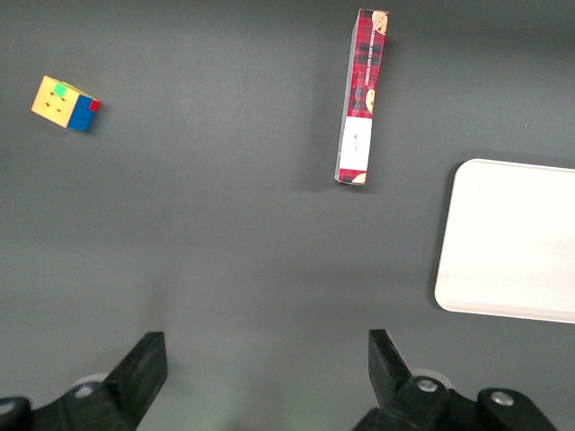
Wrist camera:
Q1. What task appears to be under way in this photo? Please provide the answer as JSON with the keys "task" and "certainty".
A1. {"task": "possibly picking up or moving objects on a grey surface with a gripper", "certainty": "low"}

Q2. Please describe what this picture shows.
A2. The picture shows a multicoloured cube, a long red plaid package with pictures of cookies, and a white, tray-like object on a dark grey surface, with two black gripper fingers at the bottom edge.

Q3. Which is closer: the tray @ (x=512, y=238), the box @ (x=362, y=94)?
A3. The box.

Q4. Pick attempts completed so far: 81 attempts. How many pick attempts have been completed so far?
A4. A total of 81 attempts have been completed so far.

